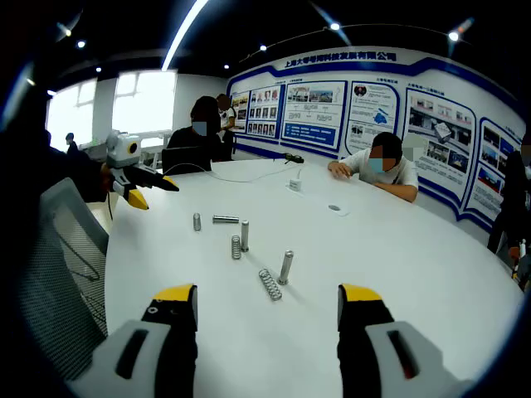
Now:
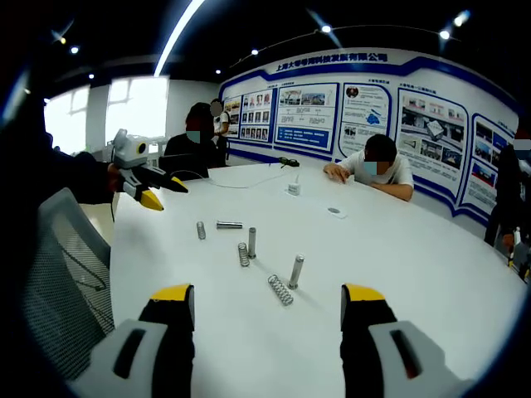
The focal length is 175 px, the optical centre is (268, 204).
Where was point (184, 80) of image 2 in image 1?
[192, 75]
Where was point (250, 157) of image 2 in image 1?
[256, 152]
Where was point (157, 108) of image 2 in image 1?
[164, 101]
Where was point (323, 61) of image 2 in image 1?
[332, 59]
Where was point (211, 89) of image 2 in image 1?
[219, 83]
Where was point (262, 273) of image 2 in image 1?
[254, 266]
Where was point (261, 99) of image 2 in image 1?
[269, 95]
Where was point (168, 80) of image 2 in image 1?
[175, 74]
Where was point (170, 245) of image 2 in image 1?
[166, 236]
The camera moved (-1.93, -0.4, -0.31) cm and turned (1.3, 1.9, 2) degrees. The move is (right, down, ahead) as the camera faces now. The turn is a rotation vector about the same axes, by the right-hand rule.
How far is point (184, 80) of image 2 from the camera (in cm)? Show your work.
Match in image 1: (192, 75)
Lens distortion: too large to triangulate
Estimated depth ~ 336.3 cm
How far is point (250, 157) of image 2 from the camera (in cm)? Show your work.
Match in image 1: (256, 152)
Lens distortion: small
Without the rotation = (256, 152) rotated by (-1.3, -1.9, -2) degrees = (249, 157)
Parallax in x = 249 - 250 = -1 px, too small to triangulate
Estimated depth ~ 361.9 cm
